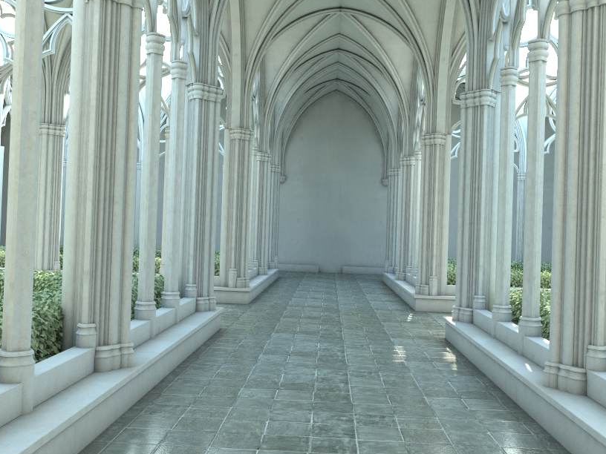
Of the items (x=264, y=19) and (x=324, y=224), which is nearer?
(x=264, y=19)

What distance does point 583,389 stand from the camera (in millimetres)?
5865

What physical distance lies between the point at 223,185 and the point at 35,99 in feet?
35.5

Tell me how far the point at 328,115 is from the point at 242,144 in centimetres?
1332

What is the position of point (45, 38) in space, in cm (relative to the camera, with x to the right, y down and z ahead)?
(-433, -318, 1098)

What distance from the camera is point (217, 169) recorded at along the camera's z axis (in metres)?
10.9

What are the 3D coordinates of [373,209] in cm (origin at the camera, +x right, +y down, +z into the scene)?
(301, -74, 2802)

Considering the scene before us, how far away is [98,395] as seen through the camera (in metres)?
5.23

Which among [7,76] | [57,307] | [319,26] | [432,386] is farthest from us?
[319,26]

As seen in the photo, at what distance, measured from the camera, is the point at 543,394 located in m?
5.93

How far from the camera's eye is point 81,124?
6227 millimetres

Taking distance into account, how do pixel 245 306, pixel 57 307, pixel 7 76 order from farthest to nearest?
pixel 7 76
pixel 245 306
pixel 57 307

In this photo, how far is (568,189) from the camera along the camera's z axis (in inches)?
239

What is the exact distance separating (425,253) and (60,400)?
11246 mm

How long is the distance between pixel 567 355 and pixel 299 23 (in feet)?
41.8

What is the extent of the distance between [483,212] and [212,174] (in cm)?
443

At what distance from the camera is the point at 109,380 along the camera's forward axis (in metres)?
5.72

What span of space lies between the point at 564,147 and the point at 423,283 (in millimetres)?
9333

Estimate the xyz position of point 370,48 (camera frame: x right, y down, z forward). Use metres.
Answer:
(2.03, -5.33, 19.64)

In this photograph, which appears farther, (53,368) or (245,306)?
(245,306)

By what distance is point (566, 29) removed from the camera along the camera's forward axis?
614cm

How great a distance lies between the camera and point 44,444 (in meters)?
4.31

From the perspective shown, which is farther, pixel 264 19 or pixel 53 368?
pixel 264 19
